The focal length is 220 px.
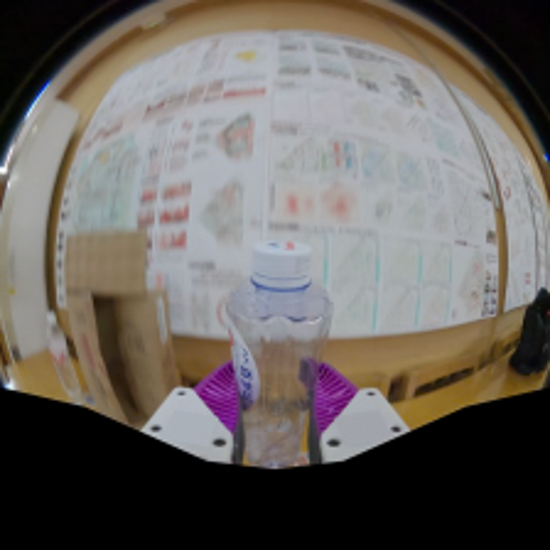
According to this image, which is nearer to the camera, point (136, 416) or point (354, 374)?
point (136, 416)

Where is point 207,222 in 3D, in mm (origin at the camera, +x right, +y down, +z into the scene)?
(-149, -114, 447)

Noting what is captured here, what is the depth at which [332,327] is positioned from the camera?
0.450 metres

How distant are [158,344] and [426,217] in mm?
650

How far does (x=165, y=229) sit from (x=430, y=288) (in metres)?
0.669

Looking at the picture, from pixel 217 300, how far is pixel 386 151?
0.551 m

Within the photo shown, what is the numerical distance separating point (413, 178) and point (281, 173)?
0.343 metres

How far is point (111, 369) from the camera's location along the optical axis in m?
0.314

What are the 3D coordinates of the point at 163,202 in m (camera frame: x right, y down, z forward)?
(-0.274, -0.175, 0.453)

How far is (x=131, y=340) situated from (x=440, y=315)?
2.356 ft

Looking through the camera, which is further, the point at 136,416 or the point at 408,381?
the point at 408,381

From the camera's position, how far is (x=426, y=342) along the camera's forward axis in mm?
462

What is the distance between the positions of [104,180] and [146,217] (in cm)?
27.0

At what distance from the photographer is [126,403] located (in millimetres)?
329

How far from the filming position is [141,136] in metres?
0.450

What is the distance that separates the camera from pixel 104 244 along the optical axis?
27.0 centimetres

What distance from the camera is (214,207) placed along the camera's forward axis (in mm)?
445

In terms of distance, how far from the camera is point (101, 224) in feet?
1.534

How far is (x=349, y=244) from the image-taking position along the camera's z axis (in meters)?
0.442

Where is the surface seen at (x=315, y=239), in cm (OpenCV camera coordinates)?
(8.5, -7.3, 44.4)
